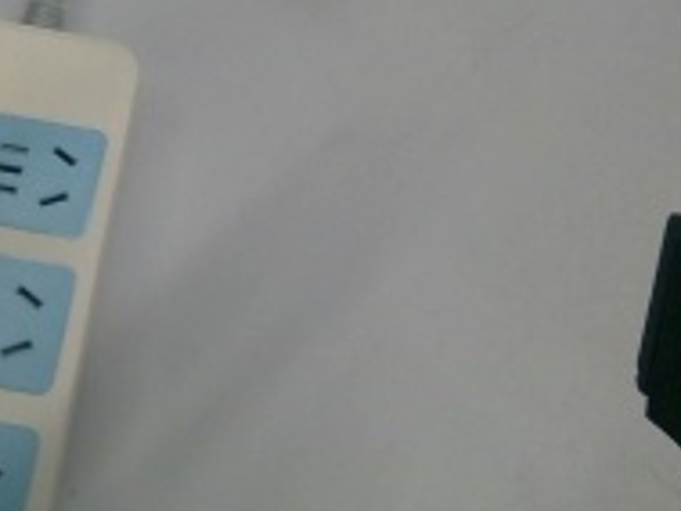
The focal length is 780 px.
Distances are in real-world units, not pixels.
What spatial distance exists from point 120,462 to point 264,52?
147mm

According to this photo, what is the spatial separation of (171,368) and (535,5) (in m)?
0.202

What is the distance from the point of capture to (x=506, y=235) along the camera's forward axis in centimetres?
27.4

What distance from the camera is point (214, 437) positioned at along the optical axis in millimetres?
223

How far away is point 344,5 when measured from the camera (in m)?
0.292

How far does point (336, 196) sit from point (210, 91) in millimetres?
56

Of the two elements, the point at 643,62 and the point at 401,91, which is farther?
the point at 643,62

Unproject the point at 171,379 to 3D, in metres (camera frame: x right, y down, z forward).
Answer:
(-0.049, 0.036, 0.225)

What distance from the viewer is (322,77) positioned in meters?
0.277

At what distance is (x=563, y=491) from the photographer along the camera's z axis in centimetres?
24.6

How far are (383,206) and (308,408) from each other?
0.237ft

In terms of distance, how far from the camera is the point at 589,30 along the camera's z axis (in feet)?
1.046

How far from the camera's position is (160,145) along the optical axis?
0.250 metres

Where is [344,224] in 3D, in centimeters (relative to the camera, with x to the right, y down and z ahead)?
(0.0, -1.0, 25.9)

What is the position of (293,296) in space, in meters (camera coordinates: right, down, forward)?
(-0.015, 0.013, 0.245)

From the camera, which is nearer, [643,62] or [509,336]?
[509,336]

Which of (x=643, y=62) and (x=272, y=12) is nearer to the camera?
(x=272, y=12)

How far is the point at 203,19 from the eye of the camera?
27.3 cm

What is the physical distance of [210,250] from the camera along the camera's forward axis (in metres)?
0.243

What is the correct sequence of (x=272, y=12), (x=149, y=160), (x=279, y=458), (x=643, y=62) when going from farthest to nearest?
(x=643, y=62)
(x=272, y=12)
(x=149, y=160)
(x=279, y=458)

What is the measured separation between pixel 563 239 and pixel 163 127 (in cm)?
13.9

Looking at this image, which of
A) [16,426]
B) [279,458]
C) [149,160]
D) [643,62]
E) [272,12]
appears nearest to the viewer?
[16,426]

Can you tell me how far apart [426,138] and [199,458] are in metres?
0.134
